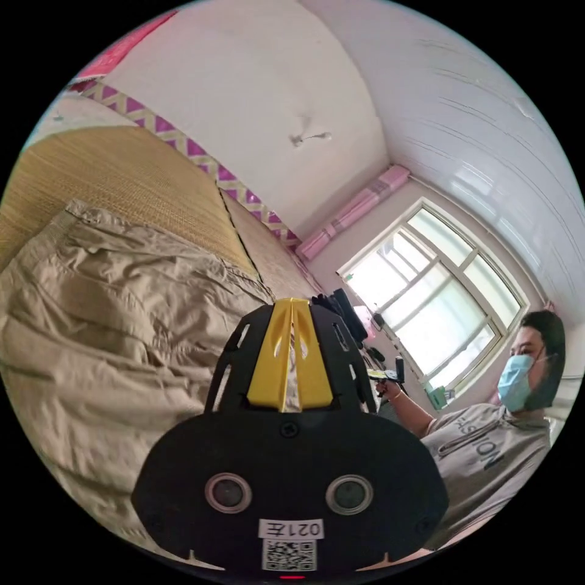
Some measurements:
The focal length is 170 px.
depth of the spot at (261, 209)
~273 centimeters
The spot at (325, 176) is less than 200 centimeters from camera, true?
No
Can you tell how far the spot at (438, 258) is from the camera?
~254 centimeters
